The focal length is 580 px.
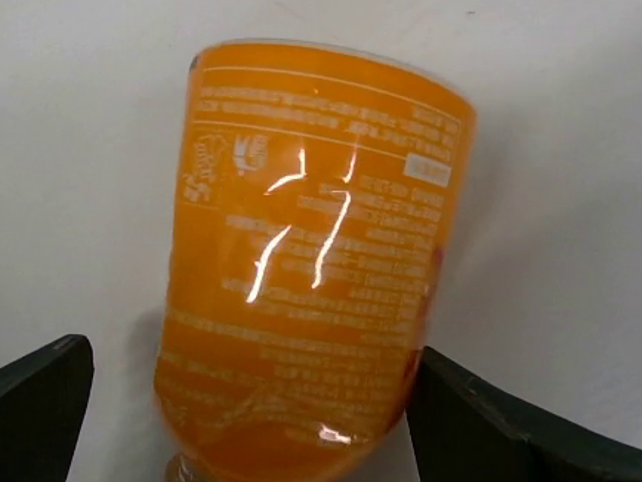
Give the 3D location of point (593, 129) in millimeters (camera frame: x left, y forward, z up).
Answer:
(-71, 161, 29)

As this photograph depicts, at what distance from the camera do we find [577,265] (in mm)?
157

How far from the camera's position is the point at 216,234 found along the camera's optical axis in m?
0.108

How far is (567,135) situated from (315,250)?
9.0 cm

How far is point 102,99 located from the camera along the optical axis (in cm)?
18.2

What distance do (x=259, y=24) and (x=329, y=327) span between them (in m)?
0.108

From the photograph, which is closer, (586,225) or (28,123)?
(586,225)

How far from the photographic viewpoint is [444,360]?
0.130 meters

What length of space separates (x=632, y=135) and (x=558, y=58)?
0.028 m

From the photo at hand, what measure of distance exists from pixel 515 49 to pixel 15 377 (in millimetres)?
149

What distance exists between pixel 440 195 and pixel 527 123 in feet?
0.196

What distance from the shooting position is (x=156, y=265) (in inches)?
6.78

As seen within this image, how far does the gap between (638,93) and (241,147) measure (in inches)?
4.39

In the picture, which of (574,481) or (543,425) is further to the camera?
(543,425)

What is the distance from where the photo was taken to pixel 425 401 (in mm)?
128

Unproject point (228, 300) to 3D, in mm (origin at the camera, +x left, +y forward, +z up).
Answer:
(17, 107, -11)

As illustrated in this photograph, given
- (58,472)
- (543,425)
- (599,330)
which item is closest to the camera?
(543,425)

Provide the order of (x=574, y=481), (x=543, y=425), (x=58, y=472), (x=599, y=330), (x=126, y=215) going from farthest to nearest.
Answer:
(x=126, y=215)
(x=599, y=330)
(x=58, y=472)
(x=543, y=425)
(x=574, y=481)

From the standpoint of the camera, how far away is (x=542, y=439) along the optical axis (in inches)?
3.37

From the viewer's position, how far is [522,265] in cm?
15.8

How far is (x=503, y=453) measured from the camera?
0.286 ft

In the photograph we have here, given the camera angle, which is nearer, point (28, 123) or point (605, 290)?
point (605, 290)

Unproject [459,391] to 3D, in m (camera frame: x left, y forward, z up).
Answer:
(-0.026, 0.109, -0.028)
